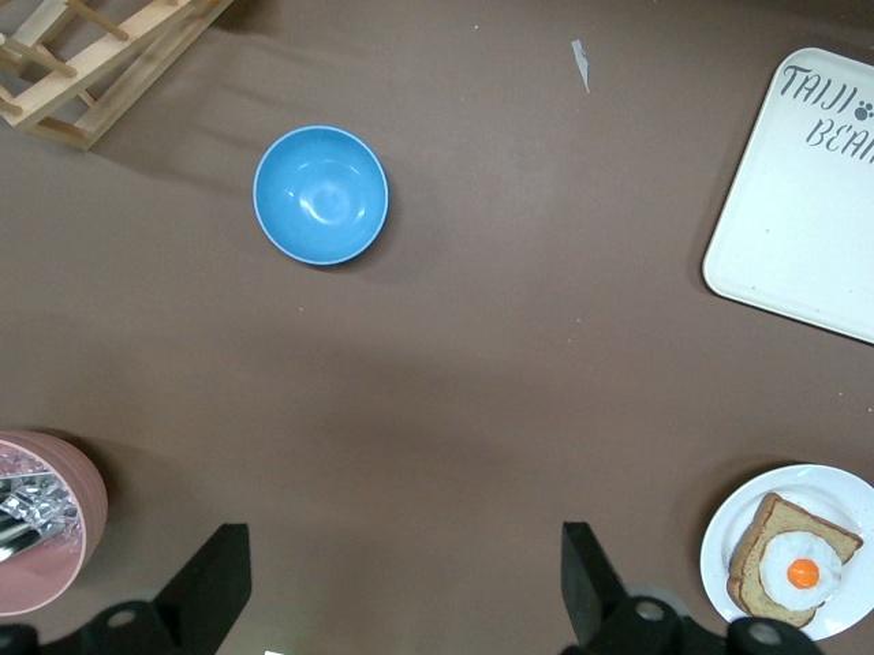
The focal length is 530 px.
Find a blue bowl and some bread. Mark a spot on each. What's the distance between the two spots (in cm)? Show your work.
Blue bowl: at (320, 191), depth ≈ 55.4 cm
Bread: at (779, 517), depth ≈ 57.4 cm
Offset across the image ≈ 60.8 cm
Depth offset = 57.4 − 55.4 = 2.0 cm
Total distance = √(offset across the image² + depth offset²) = √(60.8² + 2.0²) = 60.8 cm
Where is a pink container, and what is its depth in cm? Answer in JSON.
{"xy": [34, 576], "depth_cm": 58.6}
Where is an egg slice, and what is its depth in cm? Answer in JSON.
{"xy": [799, 566], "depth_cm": 58.0}
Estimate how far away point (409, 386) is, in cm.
59.9
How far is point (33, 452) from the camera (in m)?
0.535
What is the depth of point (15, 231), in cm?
57.7
